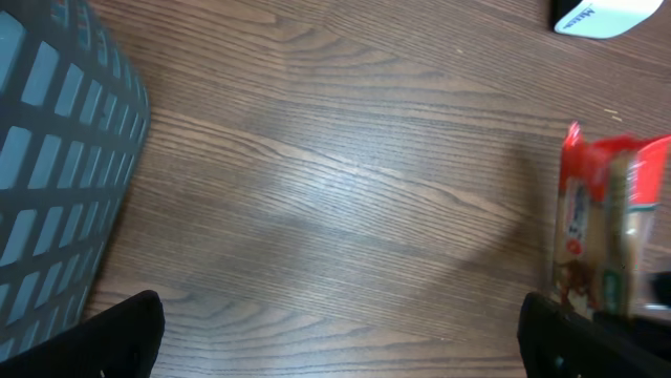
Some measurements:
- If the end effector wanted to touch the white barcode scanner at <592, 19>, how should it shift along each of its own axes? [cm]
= 27.9 right, then 7.7 up, then 34.2 forward
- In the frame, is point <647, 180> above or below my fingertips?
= above
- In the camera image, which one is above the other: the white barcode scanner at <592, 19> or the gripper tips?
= the white barcode scanner at <592, 19>
